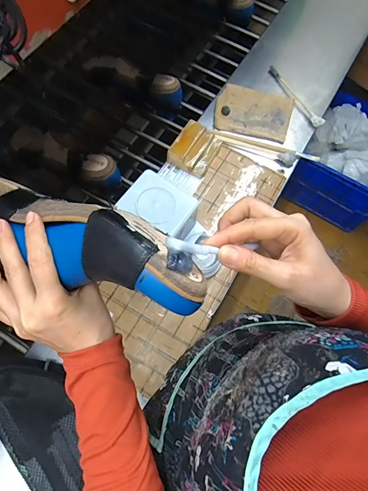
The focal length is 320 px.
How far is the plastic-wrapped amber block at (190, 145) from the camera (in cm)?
65.6
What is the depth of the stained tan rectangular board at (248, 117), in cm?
72.4
